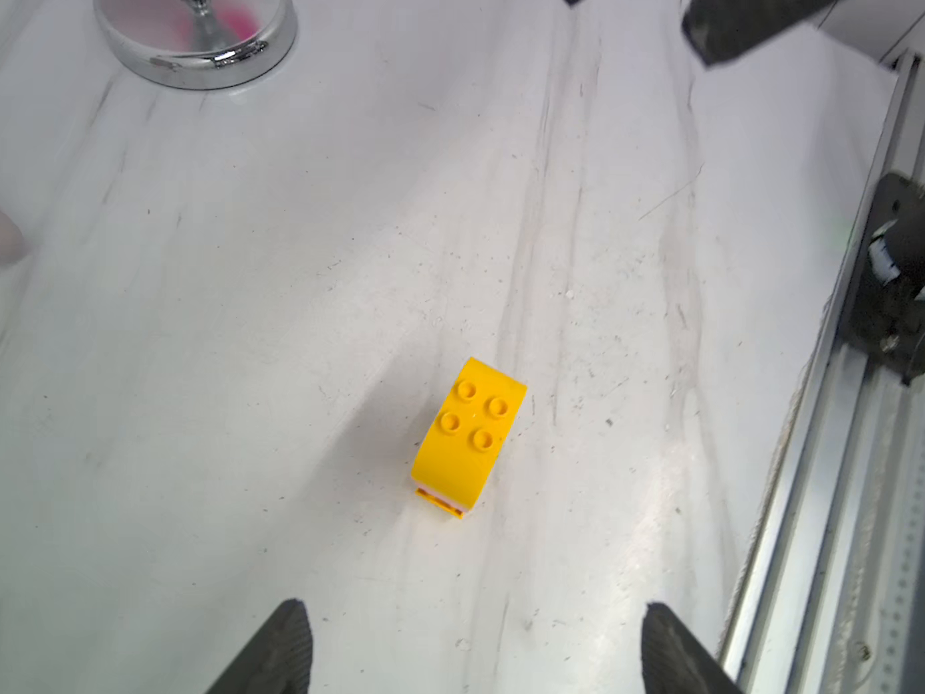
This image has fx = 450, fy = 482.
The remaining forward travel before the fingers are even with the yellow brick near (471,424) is 0.105 m.
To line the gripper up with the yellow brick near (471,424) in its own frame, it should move 0.005 m left and 0.022 m down.
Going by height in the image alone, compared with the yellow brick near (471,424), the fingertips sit lower.
